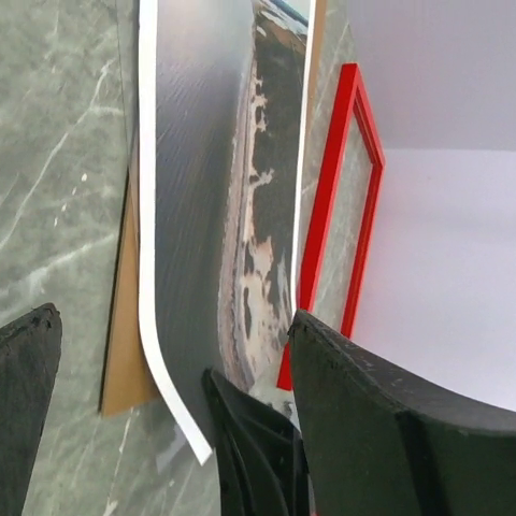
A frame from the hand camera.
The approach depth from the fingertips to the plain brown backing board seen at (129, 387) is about 4.6 centimetres.
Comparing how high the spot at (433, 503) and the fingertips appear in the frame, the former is lower.
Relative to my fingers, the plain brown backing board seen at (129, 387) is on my left.
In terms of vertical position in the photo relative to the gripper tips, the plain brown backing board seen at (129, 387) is further down.
